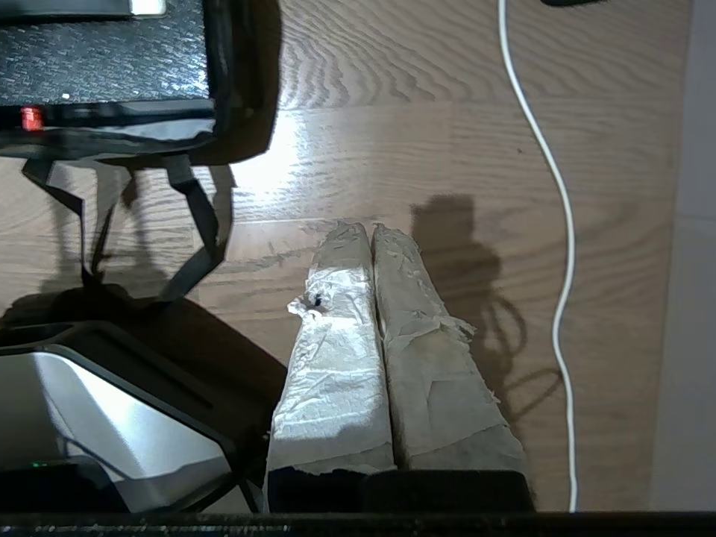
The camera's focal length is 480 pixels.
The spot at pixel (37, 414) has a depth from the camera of 355 millimeters.
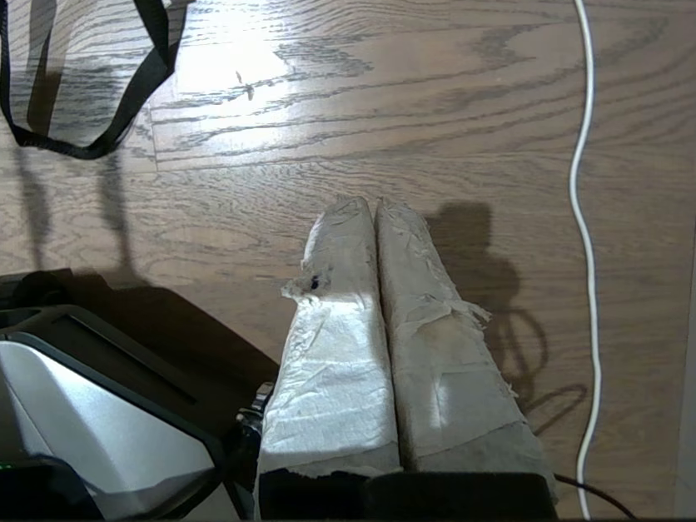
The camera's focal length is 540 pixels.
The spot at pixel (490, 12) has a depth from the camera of 556 millimeters.
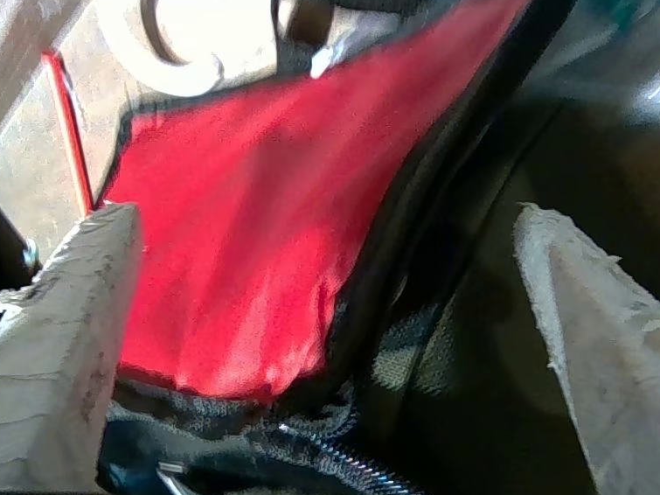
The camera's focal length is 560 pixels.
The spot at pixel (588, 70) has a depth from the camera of 221 millimeters.
